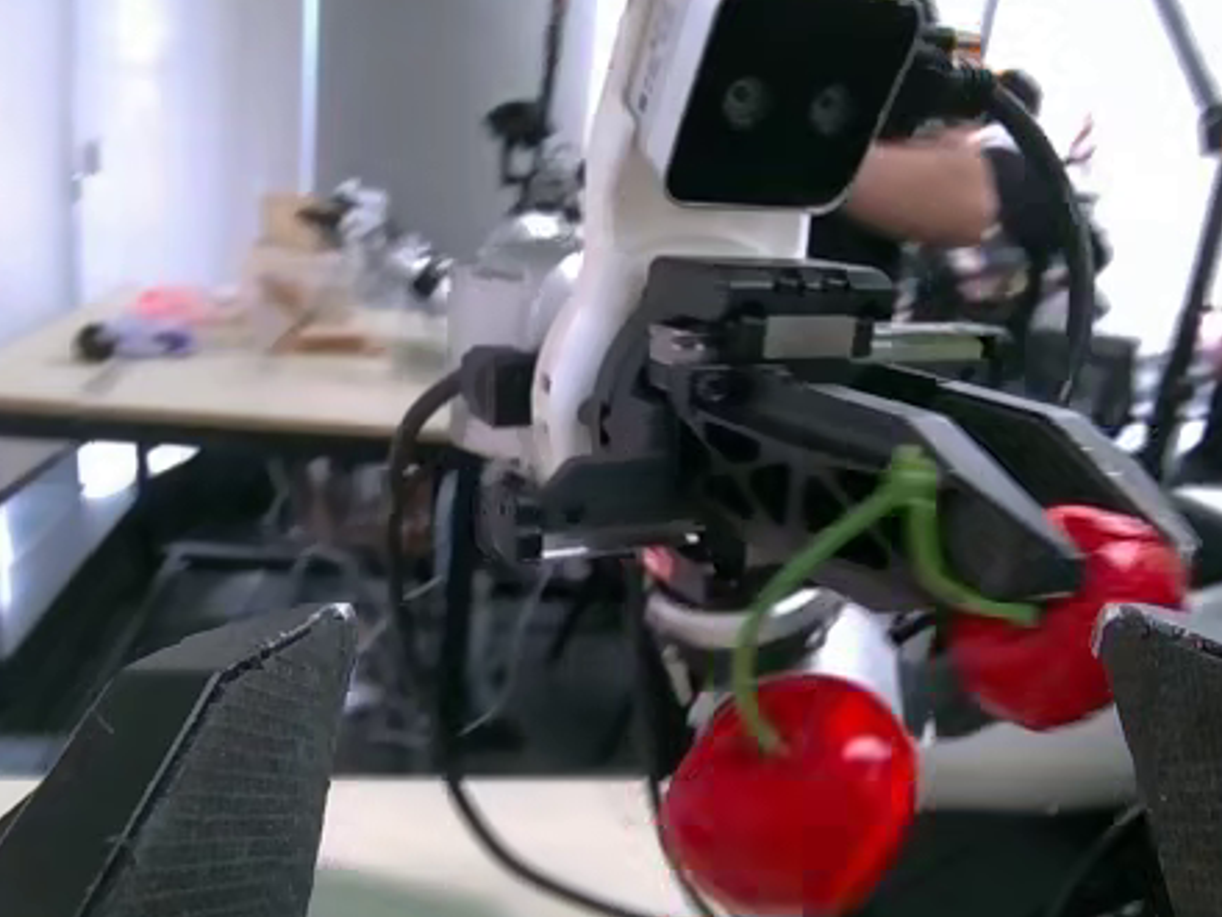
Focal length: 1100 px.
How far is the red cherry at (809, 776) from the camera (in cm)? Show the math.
Physical size ≈ 3.6 cm
Opposite edges: (724, 905), (867, 690)
Size in the image = sqrt((867 - 724)^2 + (905 - 690)^2) = 258 px
Distance from the camera = focal length * physical size / size in the image = 1100 * 3.6 / 258 = 15.3 cm
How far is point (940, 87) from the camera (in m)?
0.22
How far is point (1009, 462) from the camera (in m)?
0.17
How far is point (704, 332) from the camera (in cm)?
18.6
